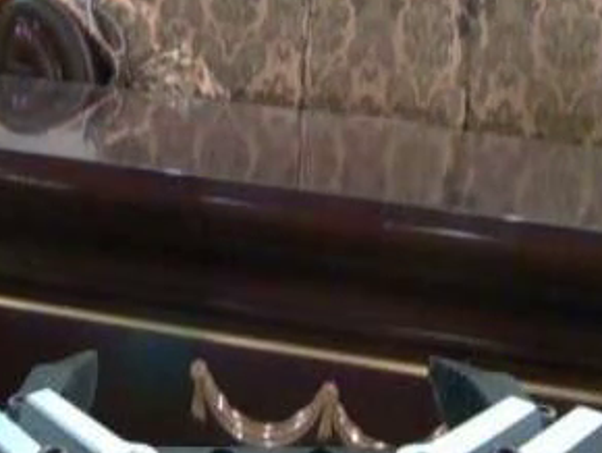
[INFO] camera proximity the spot at pixel 580,17 vs the spot at pixel 401,260: The spot at pixel 401,260.
[INFO] proximity winner the spot at pixel 331,48 vs the spot at pixel 127,75: The spot at pixel 127,75.
[INFO] farther object (the spot at pixel 422,73 | the spot at pixel 370,271): The spot at pixel 422,73.
